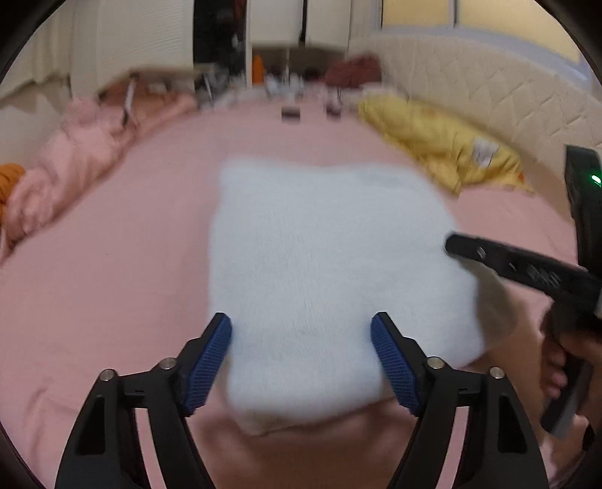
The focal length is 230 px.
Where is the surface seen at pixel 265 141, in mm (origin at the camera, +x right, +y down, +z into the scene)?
(-86, -278, 514)

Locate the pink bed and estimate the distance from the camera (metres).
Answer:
(113, 263), 0.225 metres

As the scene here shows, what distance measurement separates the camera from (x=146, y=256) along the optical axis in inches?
9.31

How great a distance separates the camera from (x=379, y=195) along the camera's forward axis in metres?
0.23

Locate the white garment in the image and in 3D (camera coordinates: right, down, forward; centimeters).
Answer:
[324, 271], at (1.7, 1.1, 16.8)

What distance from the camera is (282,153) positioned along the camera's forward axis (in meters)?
0.45

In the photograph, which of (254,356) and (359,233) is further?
(359,233)

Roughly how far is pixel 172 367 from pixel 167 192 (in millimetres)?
363

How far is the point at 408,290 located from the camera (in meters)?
0.15

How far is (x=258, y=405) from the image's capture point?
11.1 cm

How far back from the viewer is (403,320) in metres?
0.14

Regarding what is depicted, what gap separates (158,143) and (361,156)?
0.61 m

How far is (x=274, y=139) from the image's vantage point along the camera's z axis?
526mm

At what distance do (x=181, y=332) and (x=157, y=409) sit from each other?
0.476ft

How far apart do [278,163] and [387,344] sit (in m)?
0.39

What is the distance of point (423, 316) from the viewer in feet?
0.46

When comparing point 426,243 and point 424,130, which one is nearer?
point 426,243

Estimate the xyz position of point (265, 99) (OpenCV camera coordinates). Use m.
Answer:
(-0.203, -0.905, 1.115)

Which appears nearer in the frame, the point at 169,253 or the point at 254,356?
the point at 254,356
